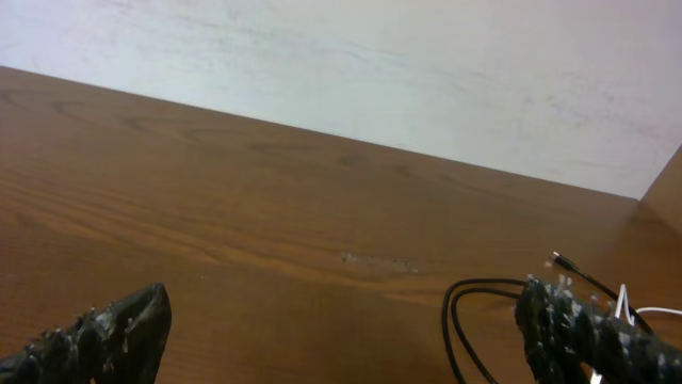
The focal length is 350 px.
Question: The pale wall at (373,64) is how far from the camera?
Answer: Its depth is about 55.1 centimeters.

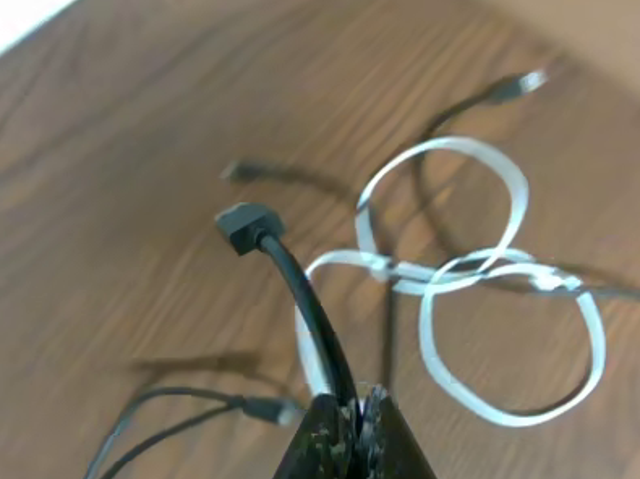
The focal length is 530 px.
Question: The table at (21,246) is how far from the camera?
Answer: Its depth is about 37.0 centimeters.

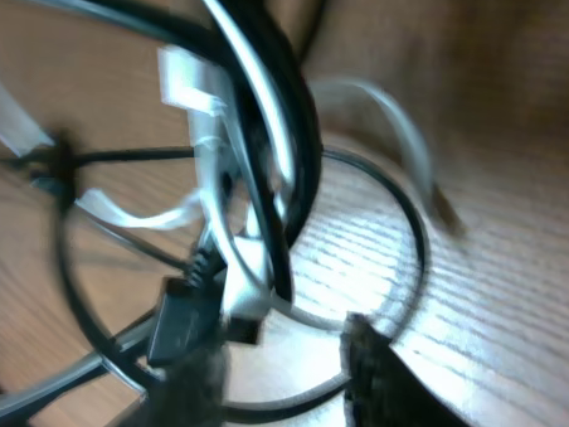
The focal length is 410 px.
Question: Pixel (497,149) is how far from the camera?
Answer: Its depth is about 13.4 centimeters.

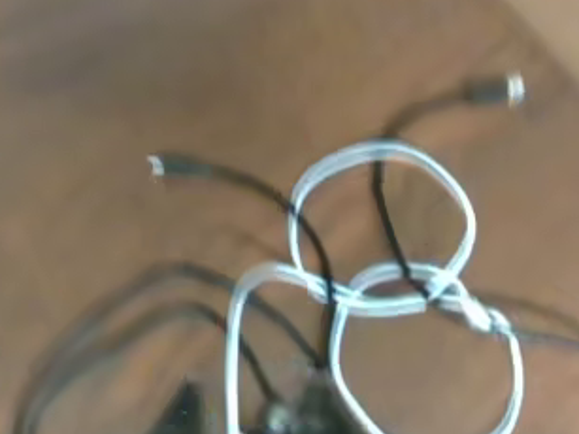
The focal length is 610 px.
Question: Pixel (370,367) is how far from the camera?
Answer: Its depth is about 37.2 centimeters.

